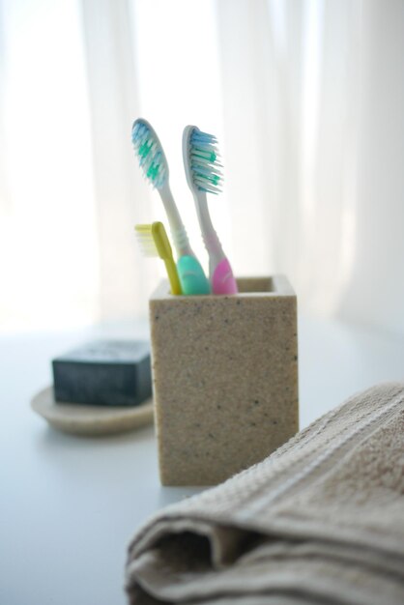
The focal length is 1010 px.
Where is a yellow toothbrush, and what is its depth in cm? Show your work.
Position in the image: (158, 248)
Edge pixels: (146, 225), (181, 293)
Span in the image = sqrt((181 - 146)^2 + (293 - 225)^2) = 76 px
Physical span ≈ 4.1 cm
Depth = focal length * physical span / span in the image = 1010 * 4.1 / 76 = 54.5 cm
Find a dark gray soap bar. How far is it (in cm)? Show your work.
Position in the image: (104, 373)
Edge pixels: (53, 379), (150, 368)
Span in the image = sqrt((150 - 53)^2 + (379 - 368)^2) = 98 px
Physical span ≈ 6.0 cm
Depth = focal length * physical span / span in the image = 1010 * 6.0 / 98 = 61.8 cm
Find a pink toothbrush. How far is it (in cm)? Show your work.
Position in the image: (202, 186)
Edge pixels: (194, 126), (223, 292)
Span in the image = sqrt((223 - 194)^2 + (292 - 126)^2) = 169 px
Physical span ≈ 8.8 cm
Depth = focal length * physical span / span in the image = 1010 * 8.8 / 169 = 52.6 cm
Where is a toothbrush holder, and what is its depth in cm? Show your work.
Position in the image: (222, 378)
Edge pixels: (199, 484), (245, 279)
Span in the image = sqrt((245 - 199)^2 + (484 - 279)^2) = 210 px
Physical span ≈ 11.1 cm
Depth = focal length * physical span / span in the image = 1010 * 11.1 / 210 = 53.4 cm
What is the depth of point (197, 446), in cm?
54.4
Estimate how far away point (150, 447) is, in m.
0.606
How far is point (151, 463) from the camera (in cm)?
58.5
